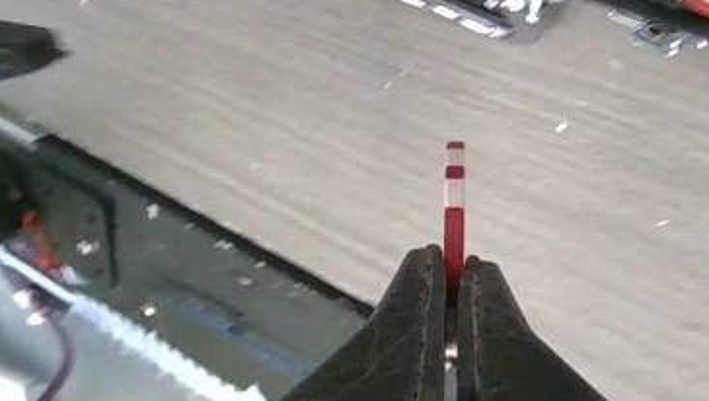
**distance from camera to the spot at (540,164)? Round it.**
roughly 31 cm

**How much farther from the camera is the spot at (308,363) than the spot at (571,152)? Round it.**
roughly 16 cm

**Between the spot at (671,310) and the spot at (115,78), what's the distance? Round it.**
roughly 31 cm

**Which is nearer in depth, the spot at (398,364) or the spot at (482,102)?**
the spot at (398,364)

